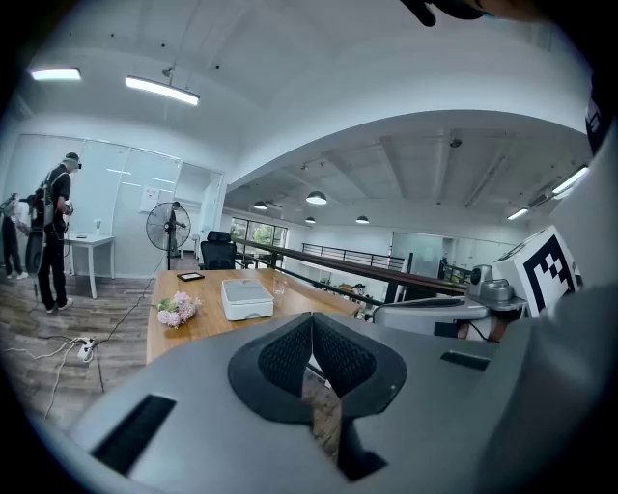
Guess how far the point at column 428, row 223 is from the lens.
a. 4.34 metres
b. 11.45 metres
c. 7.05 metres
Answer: a. 4.34 metres
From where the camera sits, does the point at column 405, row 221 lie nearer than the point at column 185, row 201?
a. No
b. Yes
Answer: a. No
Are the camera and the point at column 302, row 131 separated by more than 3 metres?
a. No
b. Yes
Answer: a. No
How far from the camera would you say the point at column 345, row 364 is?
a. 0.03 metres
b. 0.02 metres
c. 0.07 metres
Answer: c. 0.07 metres
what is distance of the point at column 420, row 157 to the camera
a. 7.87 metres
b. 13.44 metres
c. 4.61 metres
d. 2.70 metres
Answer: d. 2.70 metres
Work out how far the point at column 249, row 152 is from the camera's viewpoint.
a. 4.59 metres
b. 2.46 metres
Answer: b. 2.46 metres
